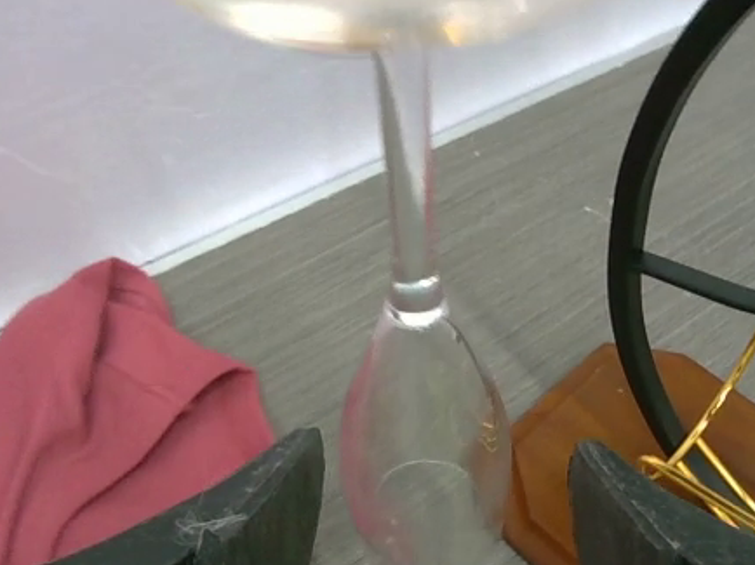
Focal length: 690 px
[request] How far in the gripper's pointing direction does the stem lie beyond the fingertips?
[reply] 2.4 centimeters
[request] How far sideways must you move the gripper to be aligned with the stem?
[reply] 0.6 centimeters to the left
[request] How far forward along the gripper's axis does the red cloth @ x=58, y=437 sit relative to the gripper's fingertips?
[reply] 8.5 centimeters
[request] Determine if the red cloth is positioned left of the end effector. True or false?
[reply] True
